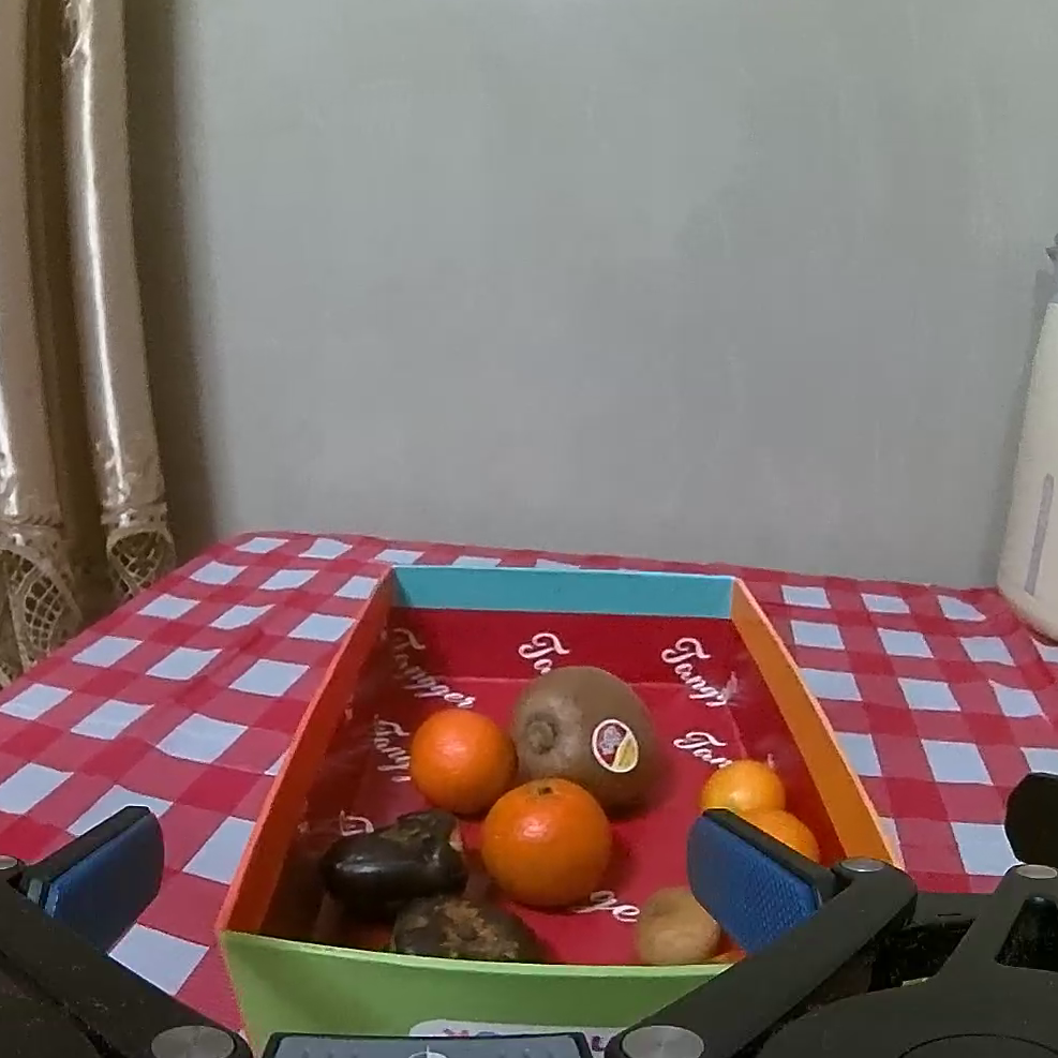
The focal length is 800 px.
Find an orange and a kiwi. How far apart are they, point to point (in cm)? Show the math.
Orange: pixel (462, 761), depth ≈ 27.0 cm
Kiwi: pixel (585, 734), depth ≈ 26.1 cm
Gap in the image plane ≈ 4.2 cm
Depth gap = 27.0 - 26.1 = 0.9 cm
Straight-line distance = √(gap in the image plane² + depth gap²) = √(4.2² + 0.9²) = 4.3 cm
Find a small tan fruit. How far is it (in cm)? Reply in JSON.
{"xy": [676, 927], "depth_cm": 20.5}
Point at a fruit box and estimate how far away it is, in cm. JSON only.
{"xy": [805, 708], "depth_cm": 24.9}
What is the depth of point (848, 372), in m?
0.482
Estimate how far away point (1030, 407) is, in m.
0.382
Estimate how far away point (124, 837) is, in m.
0.117
